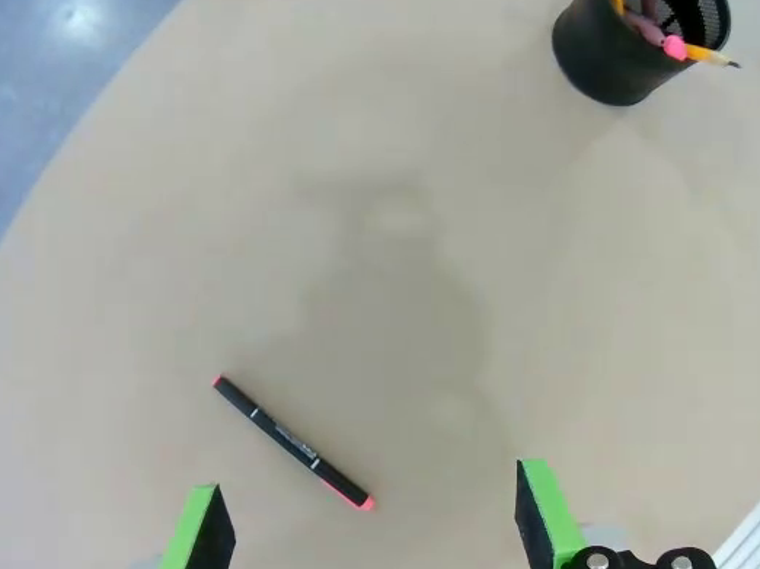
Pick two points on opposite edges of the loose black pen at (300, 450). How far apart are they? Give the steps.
Physical span ≈ 13.6 cm
Opposite edges: (214, 380), (370, 507)
Apparent span = √((370 − 214)² + (507 − 380)²) = 201 px
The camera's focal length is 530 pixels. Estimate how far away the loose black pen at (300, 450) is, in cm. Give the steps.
Depth = focal length × physical span / apparent span = 530 × 13.6 / 201 = 35.9 cm
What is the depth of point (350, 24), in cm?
31.0
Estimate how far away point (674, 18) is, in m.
0.24
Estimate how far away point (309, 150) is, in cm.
32.4
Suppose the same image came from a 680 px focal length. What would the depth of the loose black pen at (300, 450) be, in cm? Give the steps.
Depth = focal length × physical span / apparent span = 680 × 13.6 / 201 = 46.0 cm
